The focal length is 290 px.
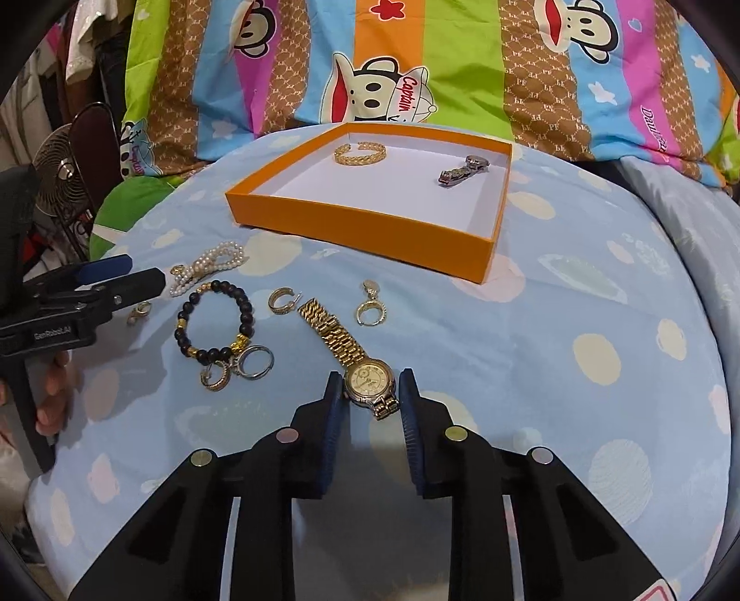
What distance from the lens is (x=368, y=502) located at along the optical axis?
95 millimetres

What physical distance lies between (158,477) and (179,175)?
0.656m

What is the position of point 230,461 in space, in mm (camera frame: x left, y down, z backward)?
(42, 45, -70)

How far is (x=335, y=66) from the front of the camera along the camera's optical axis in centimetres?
39.5

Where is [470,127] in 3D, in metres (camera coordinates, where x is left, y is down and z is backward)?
(-0.167, -0.310, -0.390)

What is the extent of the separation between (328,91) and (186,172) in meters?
0.369

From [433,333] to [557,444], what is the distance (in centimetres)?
8.4

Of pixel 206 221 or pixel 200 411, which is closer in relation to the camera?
pixel 200 411

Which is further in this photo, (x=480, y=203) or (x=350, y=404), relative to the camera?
(x=480, y=203)

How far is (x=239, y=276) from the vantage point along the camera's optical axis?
0.185 m

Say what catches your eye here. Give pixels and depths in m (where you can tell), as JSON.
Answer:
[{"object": "small fan", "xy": [58, 175]}, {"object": "gold wristwatch", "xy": [351, 356], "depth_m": 0.135}]

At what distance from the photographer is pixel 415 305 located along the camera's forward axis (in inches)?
6.08

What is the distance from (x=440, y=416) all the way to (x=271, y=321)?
0.359 ft

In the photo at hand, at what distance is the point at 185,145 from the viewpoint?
0.463 meters

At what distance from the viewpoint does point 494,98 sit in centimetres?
36.2

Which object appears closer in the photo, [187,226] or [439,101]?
[187,226]

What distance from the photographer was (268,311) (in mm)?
162

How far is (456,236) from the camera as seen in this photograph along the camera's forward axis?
0.143 metres
